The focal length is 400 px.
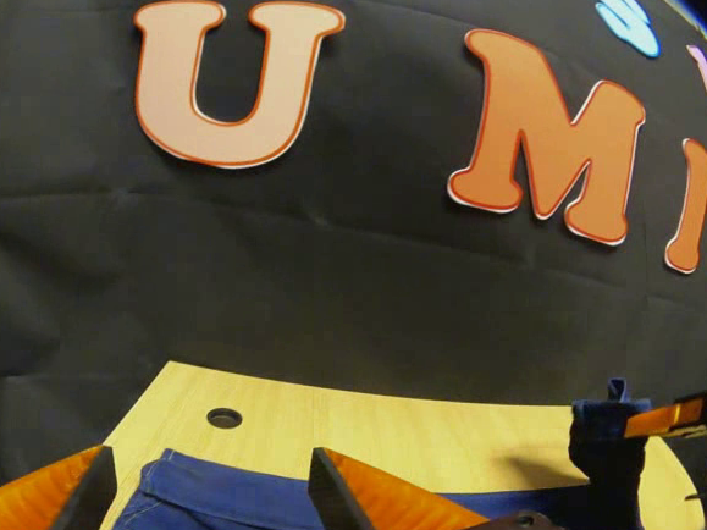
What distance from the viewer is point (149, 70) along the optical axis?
473 millimetres

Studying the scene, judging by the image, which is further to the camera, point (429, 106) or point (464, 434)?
point (464, 434)

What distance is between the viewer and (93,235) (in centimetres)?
52.7

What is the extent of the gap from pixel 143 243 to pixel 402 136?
0.449 m

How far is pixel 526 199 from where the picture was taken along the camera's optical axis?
0.592 m

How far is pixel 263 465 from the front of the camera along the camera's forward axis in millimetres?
482

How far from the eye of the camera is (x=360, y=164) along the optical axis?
0.568m

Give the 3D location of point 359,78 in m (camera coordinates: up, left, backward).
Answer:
(0.306, -0.032, -0.521)

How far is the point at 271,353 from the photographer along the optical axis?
0.695 meters

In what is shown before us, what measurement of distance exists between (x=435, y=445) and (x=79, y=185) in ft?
2.604

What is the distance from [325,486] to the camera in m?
0.125

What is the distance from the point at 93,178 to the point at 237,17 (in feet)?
1.220

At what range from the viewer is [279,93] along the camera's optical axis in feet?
1.685

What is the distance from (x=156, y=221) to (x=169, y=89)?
241mm

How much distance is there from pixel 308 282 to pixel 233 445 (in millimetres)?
317

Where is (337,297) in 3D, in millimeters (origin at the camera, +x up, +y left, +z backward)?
(-61, 26, -654)

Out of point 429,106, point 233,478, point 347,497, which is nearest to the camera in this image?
point 347,497

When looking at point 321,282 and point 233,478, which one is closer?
point 233,478

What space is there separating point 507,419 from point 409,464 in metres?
0.333

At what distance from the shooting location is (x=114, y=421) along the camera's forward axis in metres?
0.621

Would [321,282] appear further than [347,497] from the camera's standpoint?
Yes

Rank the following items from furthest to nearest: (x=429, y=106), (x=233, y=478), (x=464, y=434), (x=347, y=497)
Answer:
1. (x=464, y=434)
2. (x=429, y=106)
3. (x=233, y=478)
4. (x=347, y=497)

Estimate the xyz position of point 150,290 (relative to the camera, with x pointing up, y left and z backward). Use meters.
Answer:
(-0.047, 0.338, -0.591)
